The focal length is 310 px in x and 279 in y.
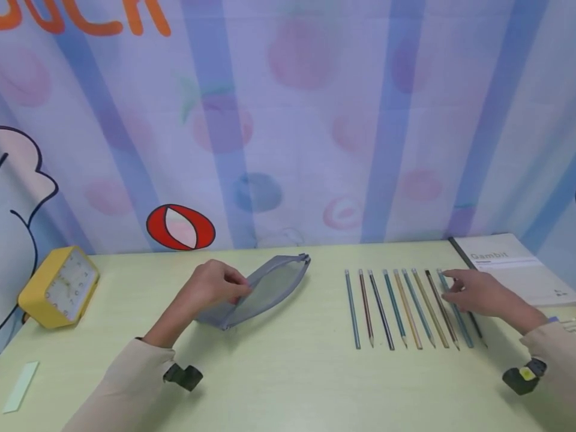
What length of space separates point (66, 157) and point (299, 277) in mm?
486

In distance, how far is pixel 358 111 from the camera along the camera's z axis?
51.8cm

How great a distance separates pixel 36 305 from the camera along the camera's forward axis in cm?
49.4

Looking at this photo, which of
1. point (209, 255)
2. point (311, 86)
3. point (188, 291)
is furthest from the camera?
point (209, 255)

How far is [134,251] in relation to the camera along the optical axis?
0.696 m

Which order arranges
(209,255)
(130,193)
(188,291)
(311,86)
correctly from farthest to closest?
(209,255), (130,193), (311,86), (188,291)

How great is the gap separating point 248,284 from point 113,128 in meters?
0.364

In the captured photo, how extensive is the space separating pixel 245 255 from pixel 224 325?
240 mm

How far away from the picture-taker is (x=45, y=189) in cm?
59.0

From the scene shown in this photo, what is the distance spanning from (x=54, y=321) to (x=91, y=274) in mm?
132

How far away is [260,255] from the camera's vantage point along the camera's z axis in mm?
696

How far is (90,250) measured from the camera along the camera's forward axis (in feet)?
2.289

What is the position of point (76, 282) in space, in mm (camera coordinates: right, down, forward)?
(-399, 138, 584)

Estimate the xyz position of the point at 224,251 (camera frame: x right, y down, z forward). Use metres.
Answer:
(-0.147, 0.090, 0.711)

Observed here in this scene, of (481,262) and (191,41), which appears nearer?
(191,41)

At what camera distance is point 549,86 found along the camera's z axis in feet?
1.694

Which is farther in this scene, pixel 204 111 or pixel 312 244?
pixel 312 244

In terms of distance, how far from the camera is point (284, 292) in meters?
0.563

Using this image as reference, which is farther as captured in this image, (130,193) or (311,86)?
(130,193)

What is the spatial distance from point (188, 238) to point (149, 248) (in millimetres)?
98

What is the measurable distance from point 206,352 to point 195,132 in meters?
0.398

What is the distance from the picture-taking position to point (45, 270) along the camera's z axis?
1.750 ft

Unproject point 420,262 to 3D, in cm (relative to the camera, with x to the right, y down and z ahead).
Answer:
(28.1, 10.9, 66.3)
